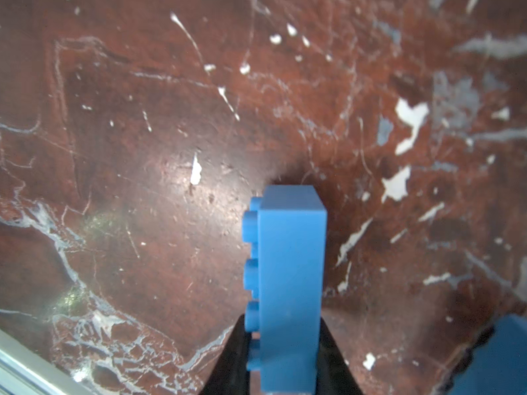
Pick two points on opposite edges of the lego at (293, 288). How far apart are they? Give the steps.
True size ~ 2.5 cm
Edges: (244, 288), (321, 289)
Size in pixels = sqrt((321 - 244)**2 + (289 - 288)**2) = 77 px
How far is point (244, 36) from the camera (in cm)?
8.2
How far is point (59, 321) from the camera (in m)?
0.14
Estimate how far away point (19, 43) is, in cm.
10.0
